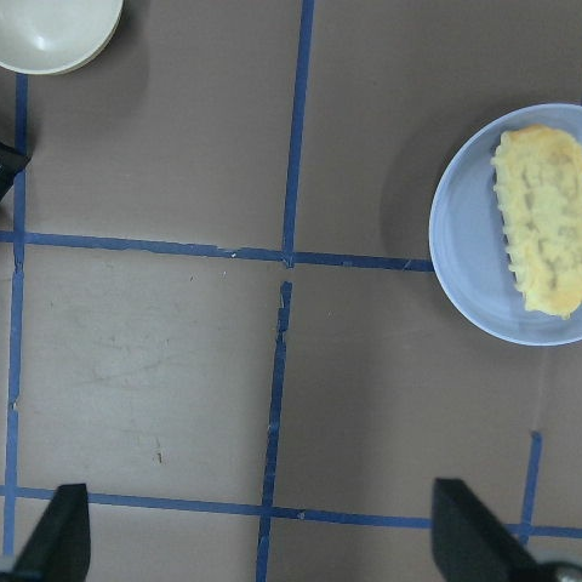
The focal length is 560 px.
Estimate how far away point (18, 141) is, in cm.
48.9
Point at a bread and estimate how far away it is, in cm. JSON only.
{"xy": [543, 193], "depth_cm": 43.7}
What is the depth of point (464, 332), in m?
0.502
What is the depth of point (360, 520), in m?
0.524
